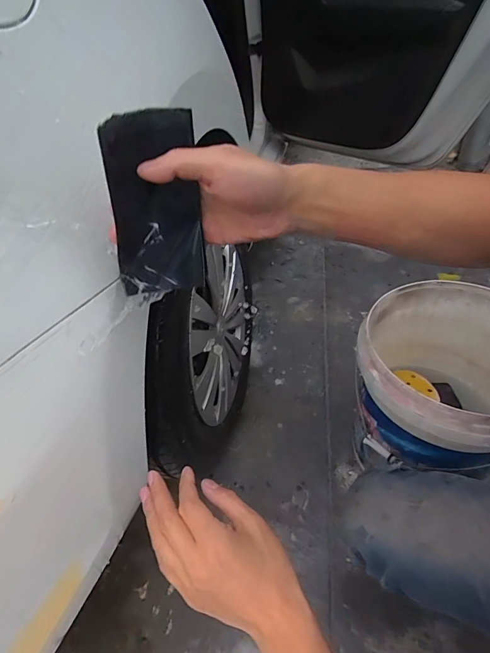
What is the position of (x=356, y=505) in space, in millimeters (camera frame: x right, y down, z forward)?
(137, 220, 460)

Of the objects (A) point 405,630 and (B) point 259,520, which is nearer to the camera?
(B) point 259,520

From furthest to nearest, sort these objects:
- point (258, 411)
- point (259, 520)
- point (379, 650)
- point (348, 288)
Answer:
point (348, 288) → point (258, 411) → point (379, 650) → point (259, 520)

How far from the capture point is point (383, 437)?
0.663 metres

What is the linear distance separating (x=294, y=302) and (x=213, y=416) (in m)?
0.621

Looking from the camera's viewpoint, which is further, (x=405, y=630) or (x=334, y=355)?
(x=334, y=355)

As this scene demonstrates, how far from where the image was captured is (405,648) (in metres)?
0.608

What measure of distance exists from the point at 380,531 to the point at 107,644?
0.539 m

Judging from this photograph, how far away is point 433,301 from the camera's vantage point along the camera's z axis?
718 mm

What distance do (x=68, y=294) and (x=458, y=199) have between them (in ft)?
1.106

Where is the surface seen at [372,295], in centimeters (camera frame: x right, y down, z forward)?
(43.1, -10.5, 126.9)

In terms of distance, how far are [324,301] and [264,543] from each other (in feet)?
3.183

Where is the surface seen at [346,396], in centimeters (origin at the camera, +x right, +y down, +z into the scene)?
(26.2, 18.0, 97.3)

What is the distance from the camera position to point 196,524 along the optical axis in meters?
0.304

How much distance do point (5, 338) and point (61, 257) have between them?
7.1 cm

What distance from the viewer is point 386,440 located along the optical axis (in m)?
0.661

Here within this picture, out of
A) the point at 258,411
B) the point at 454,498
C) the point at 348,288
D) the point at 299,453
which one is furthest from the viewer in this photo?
the point at 348,288

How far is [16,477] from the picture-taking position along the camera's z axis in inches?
11.17

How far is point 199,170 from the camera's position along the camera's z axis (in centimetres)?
27.1

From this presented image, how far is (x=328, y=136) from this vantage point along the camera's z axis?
1456 mm

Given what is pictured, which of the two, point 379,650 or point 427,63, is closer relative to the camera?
point 379,650

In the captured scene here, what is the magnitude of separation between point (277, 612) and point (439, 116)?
1.147 meters

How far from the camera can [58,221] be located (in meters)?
0.279
